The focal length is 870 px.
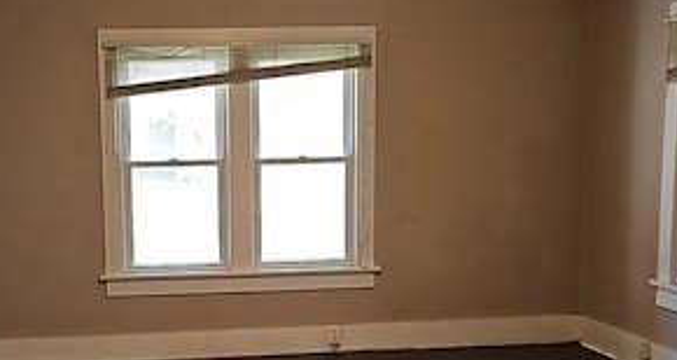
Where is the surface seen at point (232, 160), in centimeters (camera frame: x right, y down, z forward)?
(-66, -12, 536)

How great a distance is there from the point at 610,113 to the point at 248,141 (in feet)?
7.19

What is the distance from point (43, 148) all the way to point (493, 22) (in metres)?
2.88

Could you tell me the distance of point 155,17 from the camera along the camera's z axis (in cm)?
516

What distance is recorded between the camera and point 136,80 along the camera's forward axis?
5.20 metres

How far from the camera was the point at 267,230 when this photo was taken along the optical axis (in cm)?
551

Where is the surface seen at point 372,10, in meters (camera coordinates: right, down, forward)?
(0.19, -1.03, 5.50)

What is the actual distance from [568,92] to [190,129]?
241 centimetres

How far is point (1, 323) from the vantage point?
5.07 m

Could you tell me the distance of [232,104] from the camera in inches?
211

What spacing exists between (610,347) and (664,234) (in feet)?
2.98

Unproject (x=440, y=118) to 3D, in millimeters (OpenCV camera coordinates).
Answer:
(612, -380, 5646)

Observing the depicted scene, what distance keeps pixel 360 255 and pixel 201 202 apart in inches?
41.9

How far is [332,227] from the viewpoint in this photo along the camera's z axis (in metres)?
5.62

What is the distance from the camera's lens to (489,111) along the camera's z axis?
5728mm

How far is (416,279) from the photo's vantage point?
224 inches

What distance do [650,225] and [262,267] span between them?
2.24 meters

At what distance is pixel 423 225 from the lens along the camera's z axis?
223 inches
